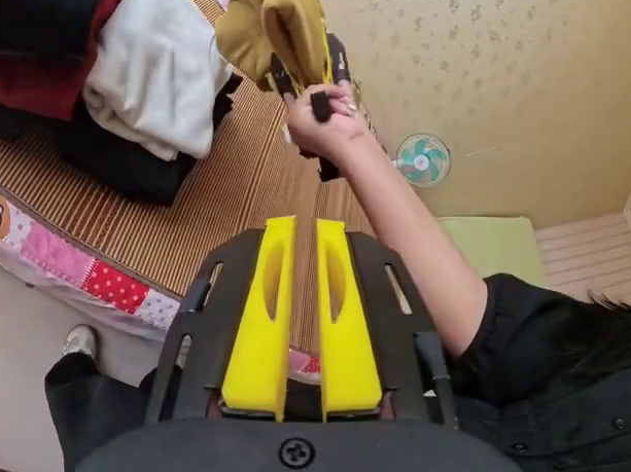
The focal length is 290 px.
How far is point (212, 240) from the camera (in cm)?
58.6
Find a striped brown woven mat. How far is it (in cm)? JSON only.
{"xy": [223, 207], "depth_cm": 63.1}
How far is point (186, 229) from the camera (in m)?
0.53
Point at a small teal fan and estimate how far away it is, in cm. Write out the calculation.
Position in the image: (423, 158)
Opposite edges: (404, 139), (444, 178)
Size in the image = √((444 − 404)² + (178 − 139)²) = 56 px
Real size ≈ 34.5 cm
Distance = focal length × real size ÷ size in the image = 290 × 34.5 ÷ 56 = 178.7 cm
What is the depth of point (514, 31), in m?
1.11
